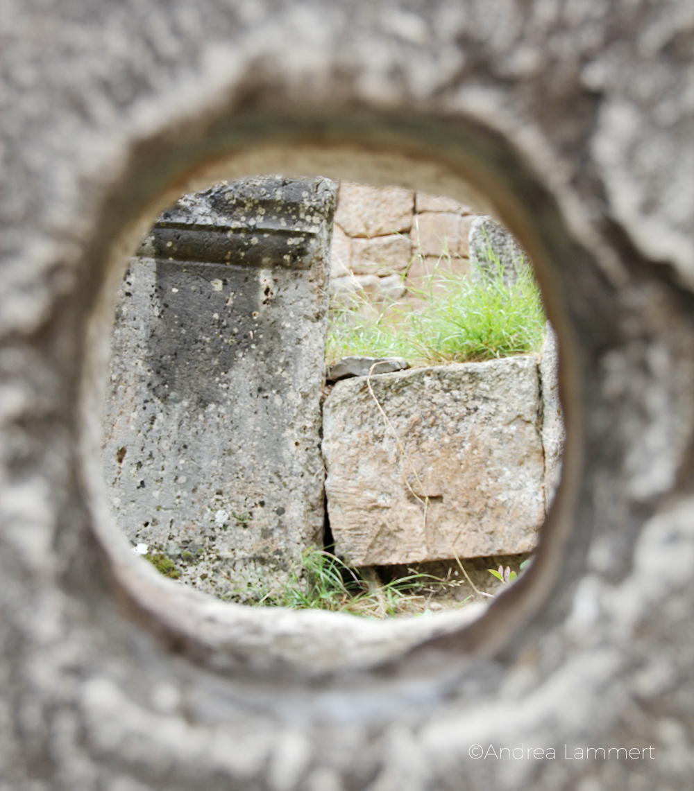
For a 0.2 meters opening, is the tan stone block seen at <446, 459> narrow enough? Return JSON.
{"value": false}
How long is it, the green grass tuft seen at <444, 320>, in meters? Return JSON.
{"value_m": 0.56}
will need to grip the limestone block seen at <223, 383>, how wide is it
In meters, please. Return JSON.
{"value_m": 0.43}
Which is nearer in depth, the green grass tuft seen at <444, 320> or the tan stone block seen at <446, 459>? Return JSON.
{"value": "tan stone block"}
